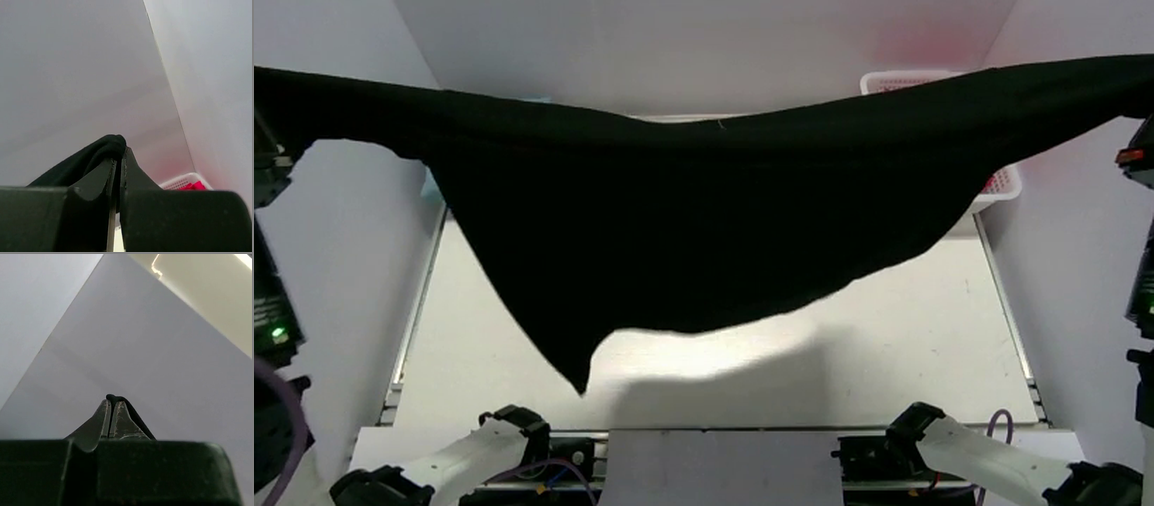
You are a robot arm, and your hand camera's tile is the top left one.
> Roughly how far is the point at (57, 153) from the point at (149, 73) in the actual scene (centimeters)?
Roughly 45.7 cm.
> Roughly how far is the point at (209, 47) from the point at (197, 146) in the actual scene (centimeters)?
Roughly 41.6 cm.
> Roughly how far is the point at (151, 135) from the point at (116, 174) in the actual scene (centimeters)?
Roughly 74.6 cm.
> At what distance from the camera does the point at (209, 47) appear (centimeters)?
Roughly 44.2 cm.
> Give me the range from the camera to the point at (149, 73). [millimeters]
Roughly 744 mm.
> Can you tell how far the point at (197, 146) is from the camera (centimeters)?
Roughly 76.4 cm.
